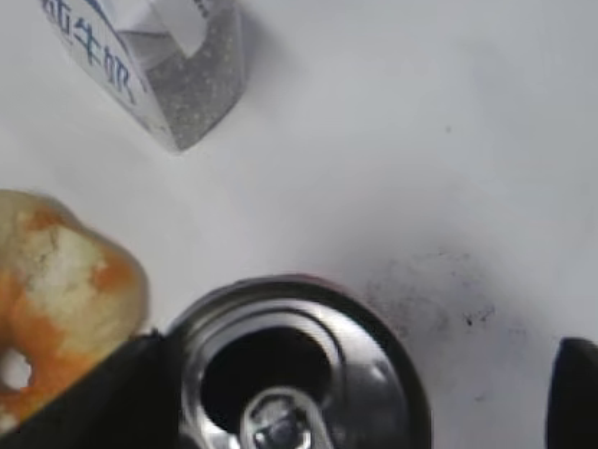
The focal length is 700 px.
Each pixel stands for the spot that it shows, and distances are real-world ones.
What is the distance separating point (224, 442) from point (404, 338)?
0.16 m

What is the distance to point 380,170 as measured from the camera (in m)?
0.29

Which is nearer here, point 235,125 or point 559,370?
point 559,370

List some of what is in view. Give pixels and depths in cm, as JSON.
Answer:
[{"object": "white-and-blue carton", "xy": [128, 10], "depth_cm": 18.9}]

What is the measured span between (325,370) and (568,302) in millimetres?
185

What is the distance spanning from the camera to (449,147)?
0.29 metres

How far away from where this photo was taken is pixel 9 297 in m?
0.24

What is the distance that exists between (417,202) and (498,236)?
3.6 centimetres

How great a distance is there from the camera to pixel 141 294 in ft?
0.88

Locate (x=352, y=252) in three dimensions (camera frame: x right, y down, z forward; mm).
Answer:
(22, 11, 282)

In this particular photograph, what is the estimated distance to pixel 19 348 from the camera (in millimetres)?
253

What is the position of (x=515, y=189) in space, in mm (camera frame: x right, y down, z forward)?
(91, -15, 290)

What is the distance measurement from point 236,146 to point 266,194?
2.4 centimetres

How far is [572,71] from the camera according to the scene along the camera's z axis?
0.991 ft

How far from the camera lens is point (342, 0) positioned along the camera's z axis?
0.30m

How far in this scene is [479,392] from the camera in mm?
272

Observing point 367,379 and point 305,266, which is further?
point 305,266
